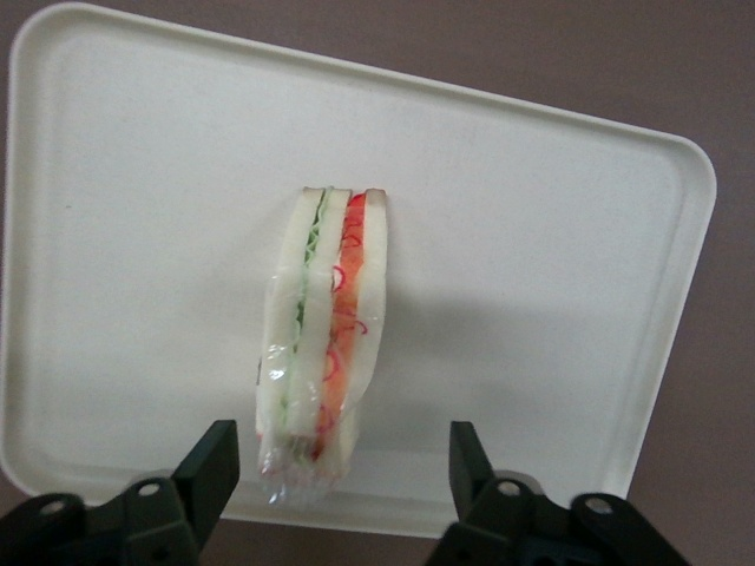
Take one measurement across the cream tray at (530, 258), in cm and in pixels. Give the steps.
True size ≈ 27.1 cm
Opposite edges: (275, 522), (375, 69)
Size in the image = √((375 − 275)² + (522 − 69)²) = 464 px
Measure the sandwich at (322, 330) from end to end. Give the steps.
True size ≈ 14.7 cm
Opposite edges: (306, 487), (337, 189)
Size in the image = √((337 − 306)² + (487 − 189)²) = 300 px
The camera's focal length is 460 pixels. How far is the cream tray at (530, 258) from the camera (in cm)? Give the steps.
Distance = focal length × true size ÷ size in the image = 460 × 27.1 ÷ 464 = 26.9 cm
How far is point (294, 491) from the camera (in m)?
0.203
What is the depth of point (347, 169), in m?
0.248
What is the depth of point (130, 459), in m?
0.266
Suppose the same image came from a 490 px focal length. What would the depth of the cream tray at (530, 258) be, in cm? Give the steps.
Distance = focal length × true size ÷ size in the image = 490 × 27.1 ÷ 464 = 28.6 cm
